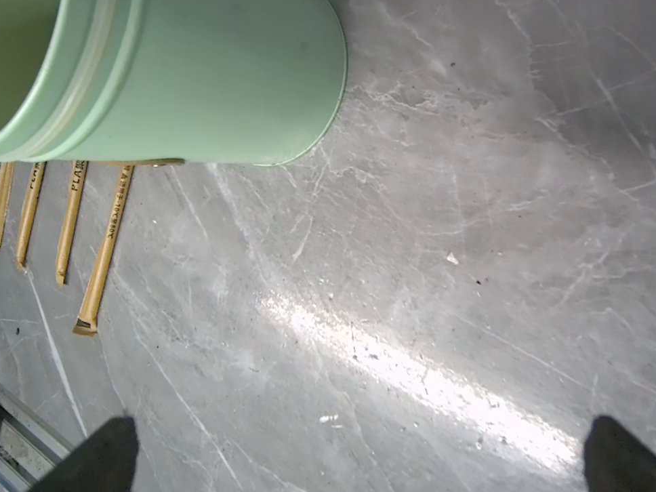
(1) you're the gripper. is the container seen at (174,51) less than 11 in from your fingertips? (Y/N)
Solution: Y.
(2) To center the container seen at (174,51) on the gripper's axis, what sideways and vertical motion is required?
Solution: 2.2 in to the left, 2.3 in up.
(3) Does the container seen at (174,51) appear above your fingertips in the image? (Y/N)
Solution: Y.
